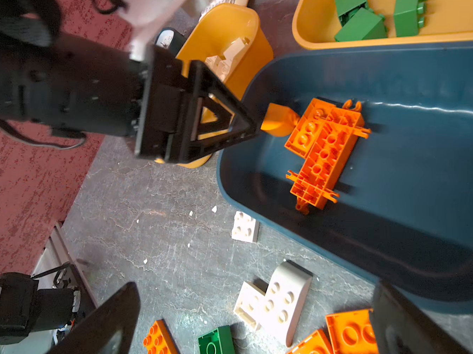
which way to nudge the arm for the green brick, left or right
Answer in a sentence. To grasp the green brick, the jaws have to slide left.
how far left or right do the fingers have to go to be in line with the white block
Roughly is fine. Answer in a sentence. I need to move sideways to line up with the white block, and the move is 0.02 m right.
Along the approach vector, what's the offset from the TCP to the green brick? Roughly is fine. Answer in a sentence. Measured along the approach axis, the fingertips are short of the green brick by 0.08 m.
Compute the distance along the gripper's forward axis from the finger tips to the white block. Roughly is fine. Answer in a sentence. Measured along the approach axis, the fingertips are short of the white block by 0.09 m.
